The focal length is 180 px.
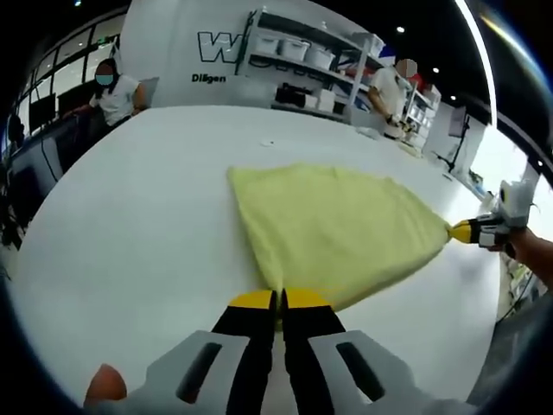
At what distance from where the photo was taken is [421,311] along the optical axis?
0.128 metres

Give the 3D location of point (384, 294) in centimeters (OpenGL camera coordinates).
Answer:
(10.2, -8.5, -14.5)

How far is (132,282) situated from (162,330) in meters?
0.059

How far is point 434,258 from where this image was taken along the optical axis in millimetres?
189

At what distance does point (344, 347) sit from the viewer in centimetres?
5.2

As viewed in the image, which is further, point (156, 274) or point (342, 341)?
point (156, 274)

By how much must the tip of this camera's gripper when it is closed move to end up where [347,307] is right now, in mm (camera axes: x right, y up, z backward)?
(60, -35, -8)

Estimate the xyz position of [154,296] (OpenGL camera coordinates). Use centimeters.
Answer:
(-11.4, -8.0, -12.2)

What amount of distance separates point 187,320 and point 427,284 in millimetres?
260

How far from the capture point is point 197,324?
0.114 meters

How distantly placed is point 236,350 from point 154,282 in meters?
0.131

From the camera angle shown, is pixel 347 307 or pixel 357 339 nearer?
pixel 357 339

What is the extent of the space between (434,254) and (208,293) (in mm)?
289

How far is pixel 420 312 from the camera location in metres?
0.127

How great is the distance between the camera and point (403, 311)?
130 millimetres

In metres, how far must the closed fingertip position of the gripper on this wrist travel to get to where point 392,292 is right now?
0.125

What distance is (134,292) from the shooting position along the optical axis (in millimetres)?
117

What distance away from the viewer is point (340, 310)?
0.425 feet

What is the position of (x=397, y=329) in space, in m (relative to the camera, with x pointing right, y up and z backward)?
(0.108, -0.113, -0.115)

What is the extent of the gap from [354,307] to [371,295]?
0.025 m

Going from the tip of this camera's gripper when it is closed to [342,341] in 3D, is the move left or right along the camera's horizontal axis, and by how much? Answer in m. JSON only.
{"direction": "right", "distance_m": 0.026}

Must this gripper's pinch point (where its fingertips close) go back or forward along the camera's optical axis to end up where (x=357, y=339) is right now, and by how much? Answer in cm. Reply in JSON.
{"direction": "back", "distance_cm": 7.1}

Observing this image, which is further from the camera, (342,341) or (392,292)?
(392,292)

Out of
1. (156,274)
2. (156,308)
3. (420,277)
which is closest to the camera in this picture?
(156,308)

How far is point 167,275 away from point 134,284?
39 mm

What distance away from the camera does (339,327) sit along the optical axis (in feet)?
0.214

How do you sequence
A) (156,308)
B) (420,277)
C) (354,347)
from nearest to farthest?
(354,347) → (156,308) → (420,277)
